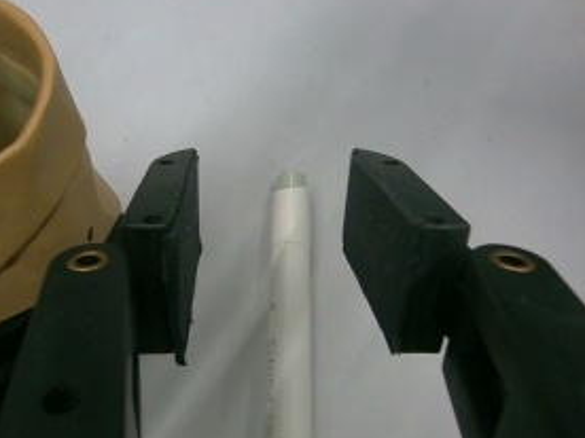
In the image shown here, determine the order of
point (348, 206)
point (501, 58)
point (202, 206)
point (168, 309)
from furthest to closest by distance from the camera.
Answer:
point (501, 58) → point (202, 206) → point (348, 206) → point (168, 309)

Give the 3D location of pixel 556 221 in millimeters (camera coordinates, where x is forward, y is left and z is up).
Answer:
(178, -95, -1)

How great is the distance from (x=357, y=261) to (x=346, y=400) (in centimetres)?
5.2

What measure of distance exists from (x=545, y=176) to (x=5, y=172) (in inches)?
7.30

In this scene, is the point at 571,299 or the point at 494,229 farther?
the point at 494,229

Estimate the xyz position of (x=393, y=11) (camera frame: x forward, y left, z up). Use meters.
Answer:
(0.225, -0.048, 0.100)

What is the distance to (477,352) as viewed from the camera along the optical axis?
7.6 cm

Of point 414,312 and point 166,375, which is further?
point 166,375

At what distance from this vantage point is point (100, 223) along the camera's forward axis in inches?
4.07

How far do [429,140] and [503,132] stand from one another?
1.28 inches

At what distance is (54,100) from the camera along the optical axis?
80 mm

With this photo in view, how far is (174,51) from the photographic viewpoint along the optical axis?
0.20 m

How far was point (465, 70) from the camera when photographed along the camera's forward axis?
0.21 m

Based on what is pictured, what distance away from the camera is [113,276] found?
2.72 inches

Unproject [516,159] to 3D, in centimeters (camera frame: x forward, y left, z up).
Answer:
(19.0, -8.7, 2.3)

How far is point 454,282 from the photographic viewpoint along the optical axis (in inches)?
3.29

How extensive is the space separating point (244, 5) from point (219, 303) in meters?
0.15

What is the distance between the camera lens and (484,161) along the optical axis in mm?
187

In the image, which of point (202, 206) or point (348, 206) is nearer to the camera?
point (348, 206)

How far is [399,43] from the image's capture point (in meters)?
0.21

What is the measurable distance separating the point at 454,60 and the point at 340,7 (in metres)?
0.06

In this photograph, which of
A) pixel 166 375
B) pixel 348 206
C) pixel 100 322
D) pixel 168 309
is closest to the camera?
pixel 100 322

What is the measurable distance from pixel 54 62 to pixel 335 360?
0.11 meters
